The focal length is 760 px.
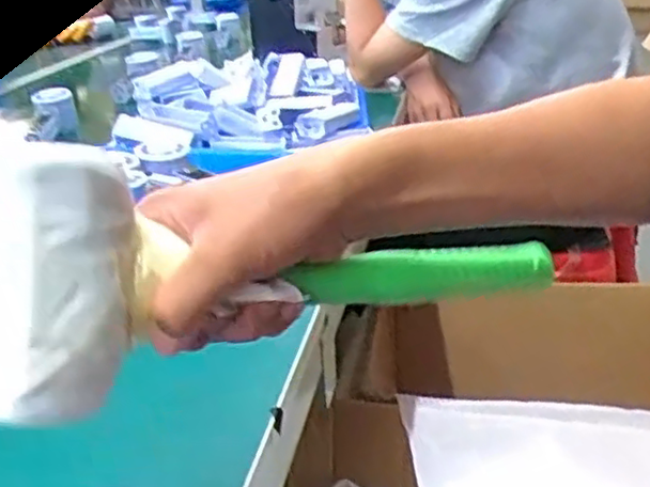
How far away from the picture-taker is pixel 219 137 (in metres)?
0.909

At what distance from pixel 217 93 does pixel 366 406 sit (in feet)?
1.555

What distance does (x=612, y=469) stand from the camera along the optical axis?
0.859 metres

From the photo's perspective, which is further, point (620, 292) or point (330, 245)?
point (620, 292)

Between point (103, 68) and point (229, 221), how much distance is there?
178.4 centimetres

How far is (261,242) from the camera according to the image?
1.081 feet

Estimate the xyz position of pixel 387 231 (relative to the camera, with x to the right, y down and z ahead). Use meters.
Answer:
(0.031, -0.006, 0.376)

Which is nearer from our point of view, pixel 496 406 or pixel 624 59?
pixel 496 406

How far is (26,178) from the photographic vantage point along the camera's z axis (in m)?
0.291

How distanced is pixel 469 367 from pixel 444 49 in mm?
529

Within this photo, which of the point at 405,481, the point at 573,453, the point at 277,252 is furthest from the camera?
the point at 405,481

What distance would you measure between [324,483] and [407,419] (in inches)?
5.66

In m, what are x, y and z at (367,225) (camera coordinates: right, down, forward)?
(0.020, -0.009, 0.364)

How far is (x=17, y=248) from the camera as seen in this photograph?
0.295 m

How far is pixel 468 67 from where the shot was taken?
122.6cm

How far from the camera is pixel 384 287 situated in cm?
40.8

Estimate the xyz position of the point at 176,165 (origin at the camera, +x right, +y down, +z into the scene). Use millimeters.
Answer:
(-152, -81, 776)

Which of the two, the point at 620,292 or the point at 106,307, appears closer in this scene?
the point at 106,307

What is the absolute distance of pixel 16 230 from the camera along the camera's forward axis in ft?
0.966

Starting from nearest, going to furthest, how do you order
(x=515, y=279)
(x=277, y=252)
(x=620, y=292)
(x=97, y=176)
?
(x=97, y=176)
(x=277, y=252)
(x=515, y=279)
(x=620, y=292)

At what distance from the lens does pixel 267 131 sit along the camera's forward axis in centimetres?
87.6

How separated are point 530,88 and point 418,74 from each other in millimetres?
201

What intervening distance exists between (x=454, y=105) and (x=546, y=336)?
1.401 feet
